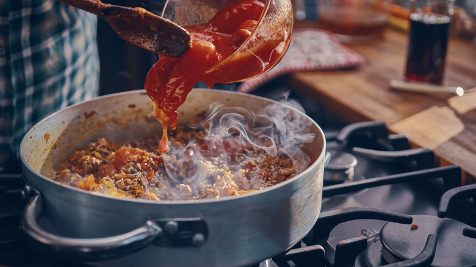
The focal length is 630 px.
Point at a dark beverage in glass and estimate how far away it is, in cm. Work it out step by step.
Position in the image: (427, 47)
Endpoints: (423, 81), (431, 13)
Apparent span = √((431 - 423)² + (81 - 13)²) = 68 px
Real span ≈ 9.5 cm
Distance from the camera = focal length × real span / apparent span = 630 × 9.5 / 68 = 88.0 cm
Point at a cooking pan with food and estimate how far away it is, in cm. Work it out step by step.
Position in the image: (159, 220)
Endpoints: (25, 178), (318, 210)
Apparent span = √((318 - 25)² + (210 - 178)²) = 295 px
Real span ≈ 23.6 cm
Distance from the camera = focal length × real span / apparent span = 630 × 23.6 / 295 = 50.4 cm
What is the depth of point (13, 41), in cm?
69.9
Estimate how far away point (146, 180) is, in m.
0.623
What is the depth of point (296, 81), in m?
0.957
